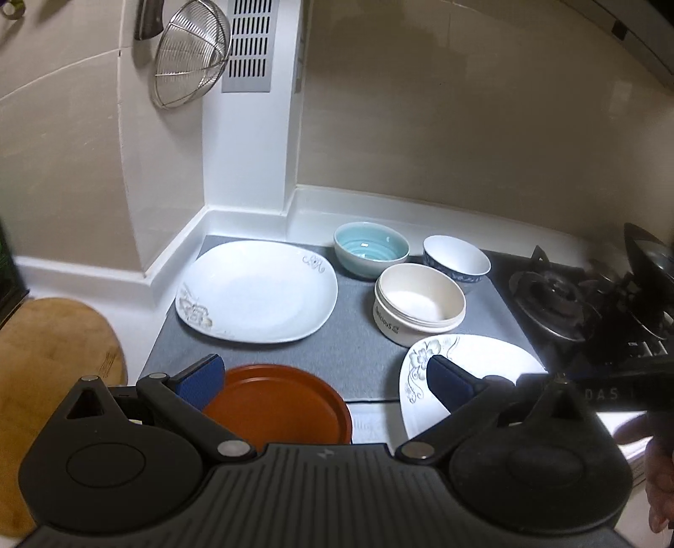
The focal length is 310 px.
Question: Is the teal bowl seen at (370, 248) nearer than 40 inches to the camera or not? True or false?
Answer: true

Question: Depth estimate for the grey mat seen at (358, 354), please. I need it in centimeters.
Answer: approx. 37.4 centimeters

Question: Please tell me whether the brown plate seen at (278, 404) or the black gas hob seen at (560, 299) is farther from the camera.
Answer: the black gas hob

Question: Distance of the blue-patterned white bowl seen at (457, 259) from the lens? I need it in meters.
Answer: approx. 0.518 meters

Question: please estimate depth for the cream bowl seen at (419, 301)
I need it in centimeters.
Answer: approx. 46.1 centimeters

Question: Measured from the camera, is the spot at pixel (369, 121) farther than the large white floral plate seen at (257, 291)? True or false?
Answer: true

